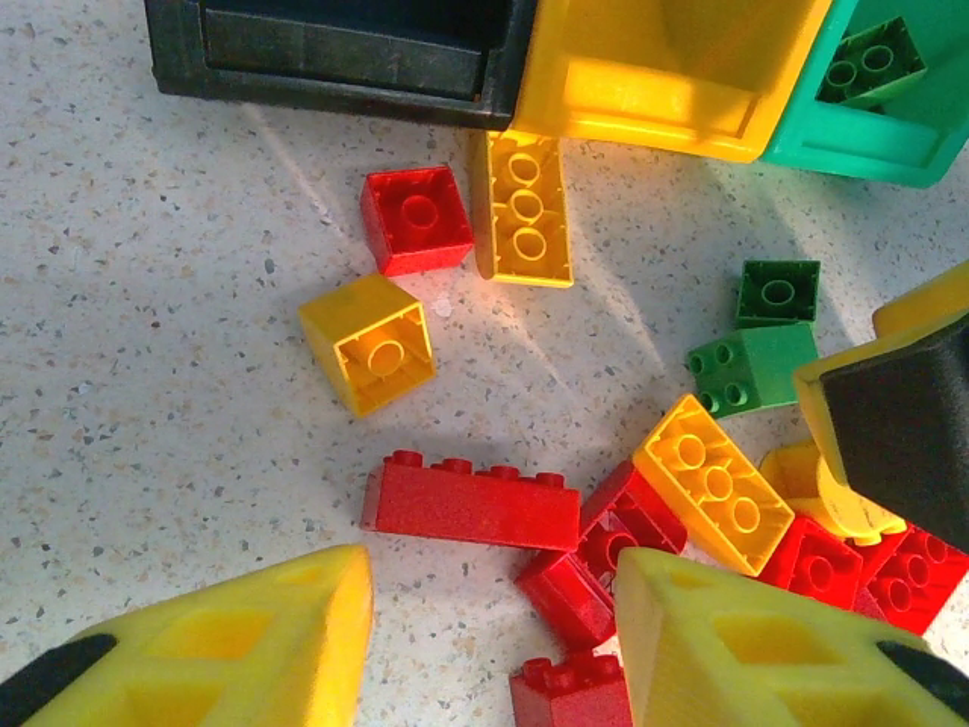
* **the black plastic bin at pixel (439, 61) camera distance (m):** 0.204
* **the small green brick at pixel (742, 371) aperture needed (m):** 0.031
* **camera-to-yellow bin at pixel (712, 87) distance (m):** 0.241
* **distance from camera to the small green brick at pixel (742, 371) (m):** 0.230
